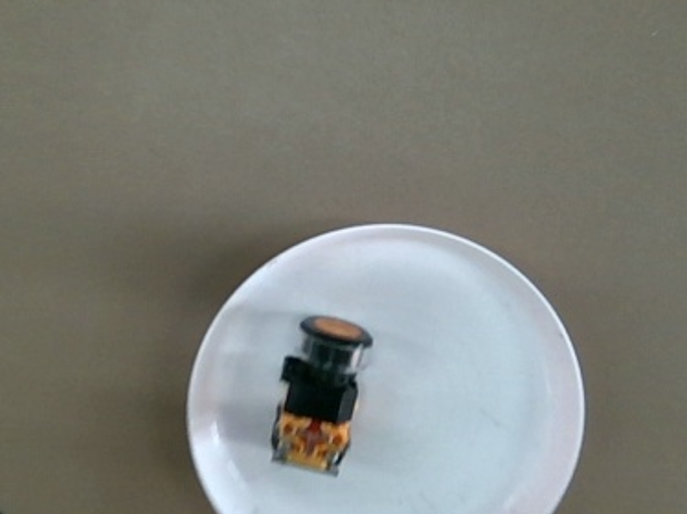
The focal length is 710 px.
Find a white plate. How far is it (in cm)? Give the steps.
Pixel: (467, 432)
Edges: (201, 480), (569, 338)
Span in the image = sqrt((569 - 201)^2 + (480 - 338)^2) = 394 px
Real span: about 18.6 cm
Depth = focal length * real span / span in the image = 710 * 18.6 / 394 = 33.5 cm
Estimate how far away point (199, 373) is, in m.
0.341
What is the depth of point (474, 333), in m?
0.336
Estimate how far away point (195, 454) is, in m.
0.346
